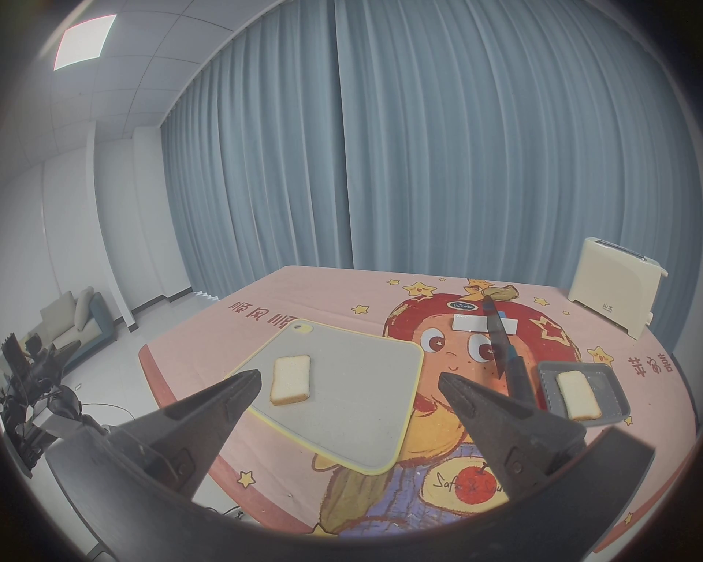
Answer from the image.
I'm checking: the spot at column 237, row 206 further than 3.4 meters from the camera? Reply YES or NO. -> NO
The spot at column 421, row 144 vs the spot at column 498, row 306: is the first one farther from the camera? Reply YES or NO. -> YES
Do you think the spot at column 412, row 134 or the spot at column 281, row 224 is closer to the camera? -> the spot at column 412, row 134
